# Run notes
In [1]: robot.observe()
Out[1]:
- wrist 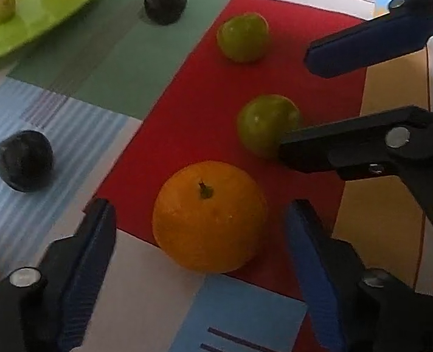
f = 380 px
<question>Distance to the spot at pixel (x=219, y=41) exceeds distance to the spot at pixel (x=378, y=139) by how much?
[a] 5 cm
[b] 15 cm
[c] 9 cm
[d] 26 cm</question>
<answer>[c]</answer>
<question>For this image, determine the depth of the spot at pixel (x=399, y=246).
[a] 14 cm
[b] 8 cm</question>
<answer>[a]</answer>
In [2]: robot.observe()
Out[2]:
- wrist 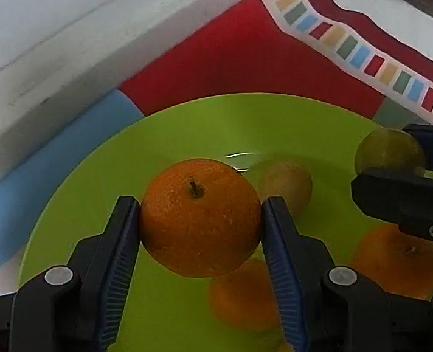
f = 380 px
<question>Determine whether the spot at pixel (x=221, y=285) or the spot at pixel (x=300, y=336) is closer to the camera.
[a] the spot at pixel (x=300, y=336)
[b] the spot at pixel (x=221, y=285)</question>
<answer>[a]</answer>
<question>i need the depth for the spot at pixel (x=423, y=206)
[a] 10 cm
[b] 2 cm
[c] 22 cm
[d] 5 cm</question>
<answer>[a]</answer>
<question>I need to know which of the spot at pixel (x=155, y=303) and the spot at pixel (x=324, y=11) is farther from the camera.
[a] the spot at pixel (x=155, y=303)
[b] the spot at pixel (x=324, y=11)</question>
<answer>[b]</answer>
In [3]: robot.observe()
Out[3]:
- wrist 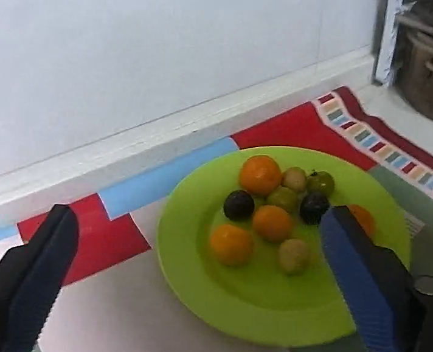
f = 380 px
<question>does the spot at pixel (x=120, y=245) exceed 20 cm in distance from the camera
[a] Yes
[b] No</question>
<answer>[a]</answer>
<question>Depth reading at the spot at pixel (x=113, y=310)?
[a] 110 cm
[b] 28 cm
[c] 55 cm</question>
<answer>[b]</answer>
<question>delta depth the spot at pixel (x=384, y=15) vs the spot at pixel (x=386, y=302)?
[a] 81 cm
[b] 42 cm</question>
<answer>[b]</answer>
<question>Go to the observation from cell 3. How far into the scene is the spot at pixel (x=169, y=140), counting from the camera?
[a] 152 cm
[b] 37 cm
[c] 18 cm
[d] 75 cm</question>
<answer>[b]</answer>
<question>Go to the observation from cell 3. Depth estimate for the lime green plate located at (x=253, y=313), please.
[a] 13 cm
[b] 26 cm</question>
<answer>[b]</answer>
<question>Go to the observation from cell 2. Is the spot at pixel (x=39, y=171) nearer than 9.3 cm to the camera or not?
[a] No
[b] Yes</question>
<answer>[a]</answer>
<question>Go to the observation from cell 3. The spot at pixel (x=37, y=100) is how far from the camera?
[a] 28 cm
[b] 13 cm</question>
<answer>[a]</answer>
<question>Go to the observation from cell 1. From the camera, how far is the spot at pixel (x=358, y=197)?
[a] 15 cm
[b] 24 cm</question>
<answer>[a]</answer>
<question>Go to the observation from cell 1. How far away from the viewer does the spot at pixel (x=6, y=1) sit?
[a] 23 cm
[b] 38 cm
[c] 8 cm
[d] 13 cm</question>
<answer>[a]</answer>
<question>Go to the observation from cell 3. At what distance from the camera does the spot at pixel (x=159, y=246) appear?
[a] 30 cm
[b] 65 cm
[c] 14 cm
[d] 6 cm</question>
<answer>[a]</answer>
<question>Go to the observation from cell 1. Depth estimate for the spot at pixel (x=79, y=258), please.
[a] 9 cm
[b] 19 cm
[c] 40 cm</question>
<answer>[a]</answer>
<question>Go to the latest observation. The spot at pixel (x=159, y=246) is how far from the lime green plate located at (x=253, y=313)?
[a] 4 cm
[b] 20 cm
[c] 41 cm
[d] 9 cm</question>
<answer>[d]</answer>
